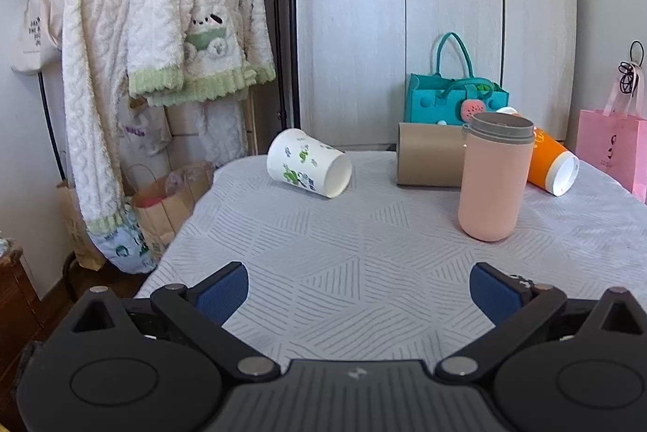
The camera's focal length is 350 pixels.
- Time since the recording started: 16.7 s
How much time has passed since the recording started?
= 16.7 seconds have passed since the recording started.
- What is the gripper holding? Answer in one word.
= Nothing
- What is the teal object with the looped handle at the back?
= It is a small handbag.
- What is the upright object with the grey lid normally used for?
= holding drinks
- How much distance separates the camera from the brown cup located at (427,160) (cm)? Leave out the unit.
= 39.2
